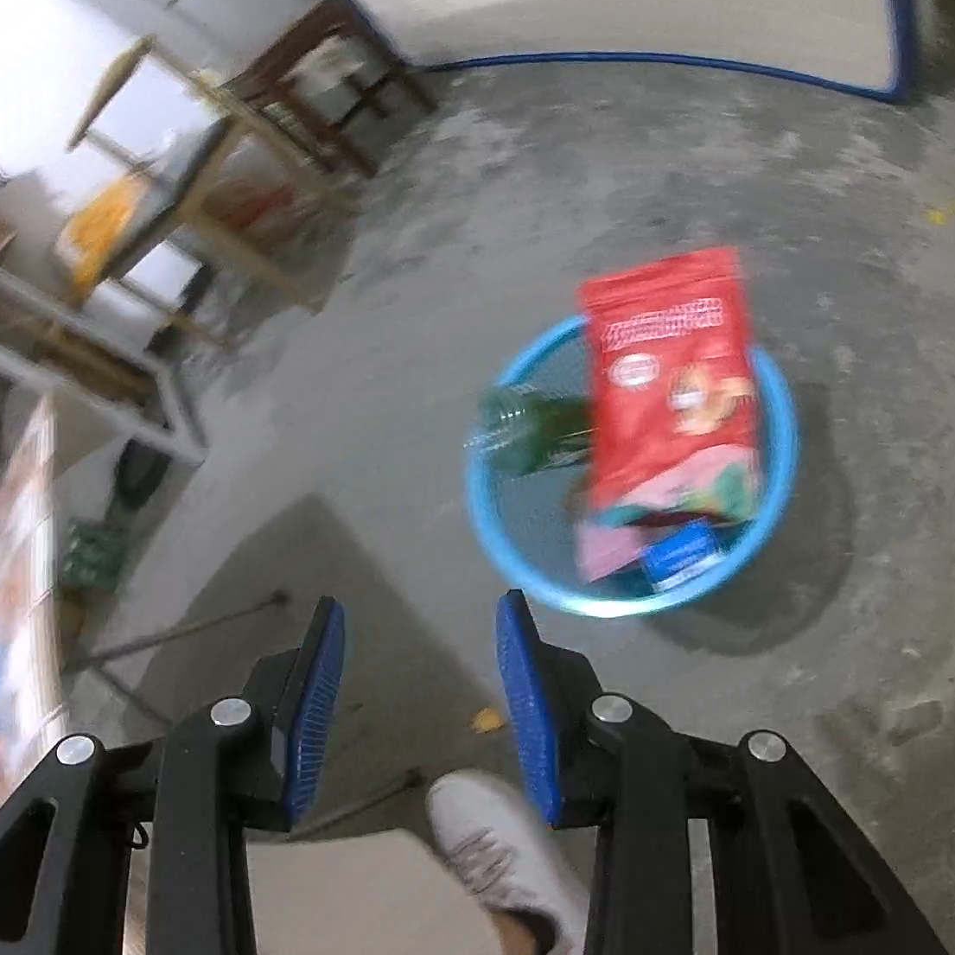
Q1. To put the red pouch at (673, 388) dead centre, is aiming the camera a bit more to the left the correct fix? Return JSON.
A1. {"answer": "no"}

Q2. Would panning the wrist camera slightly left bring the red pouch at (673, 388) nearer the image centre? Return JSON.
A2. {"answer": "no"}

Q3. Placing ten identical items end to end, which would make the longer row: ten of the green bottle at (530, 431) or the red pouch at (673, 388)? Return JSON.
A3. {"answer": "the red pouch"}

